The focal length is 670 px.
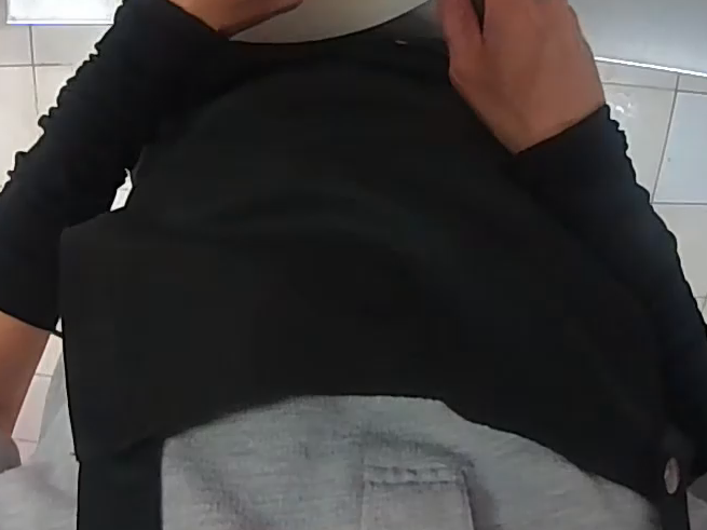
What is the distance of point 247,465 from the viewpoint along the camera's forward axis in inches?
7.94

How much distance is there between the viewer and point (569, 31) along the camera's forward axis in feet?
1.076

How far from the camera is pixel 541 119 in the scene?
1.099ft

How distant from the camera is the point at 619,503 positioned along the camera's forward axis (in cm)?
20.5

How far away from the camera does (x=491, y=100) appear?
0.343m

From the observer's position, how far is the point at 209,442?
0.206m
